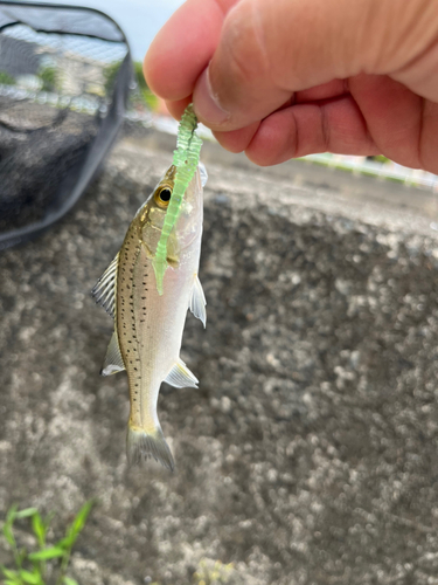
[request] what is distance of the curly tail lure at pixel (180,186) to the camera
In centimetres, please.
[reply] About 14.5 centimetres from the camera.
